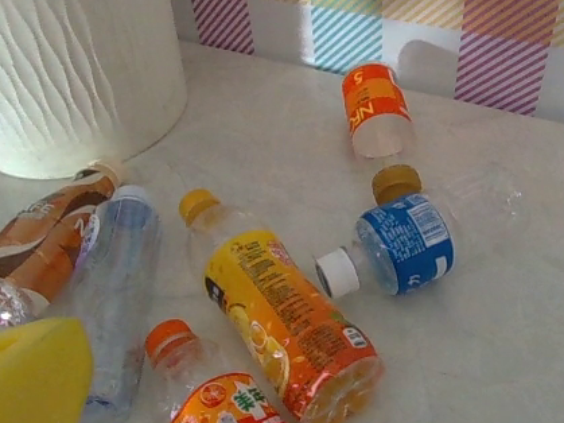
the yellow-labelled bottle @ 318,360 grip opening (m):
0.053
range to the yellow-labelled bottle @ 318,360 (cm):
29.1
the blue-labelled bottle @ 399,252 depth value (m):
0.356
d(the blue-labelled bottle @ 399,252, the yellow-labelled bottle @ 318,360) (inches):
3.7
